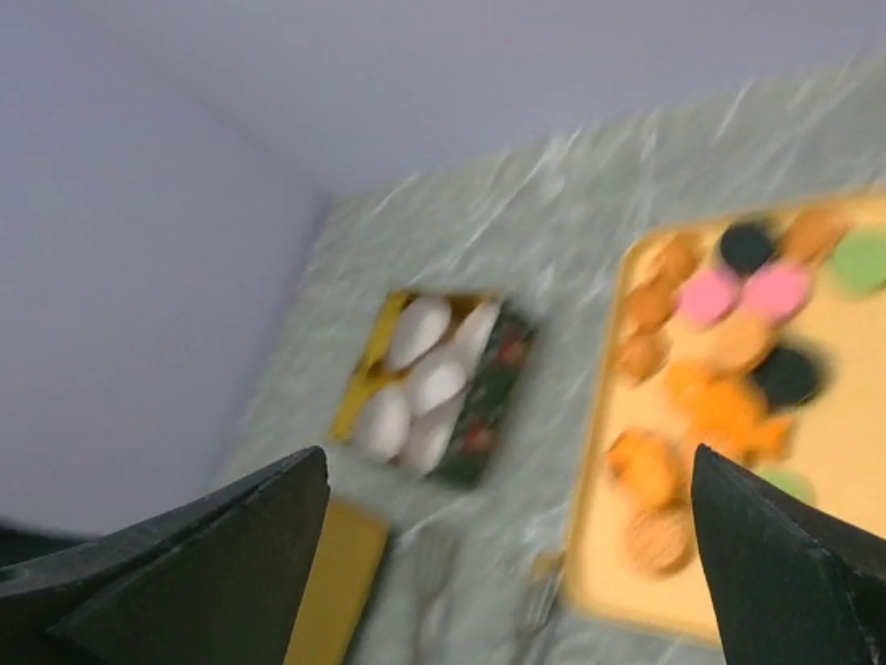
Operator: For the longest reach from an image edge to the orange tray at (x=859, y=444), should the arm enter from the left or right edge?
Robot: Left.
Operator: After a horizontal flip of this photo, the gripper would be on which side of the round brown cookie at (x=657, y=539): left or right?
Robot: Right.
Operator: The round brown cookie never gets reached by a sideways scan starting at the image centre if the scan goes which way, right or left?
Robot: Left.
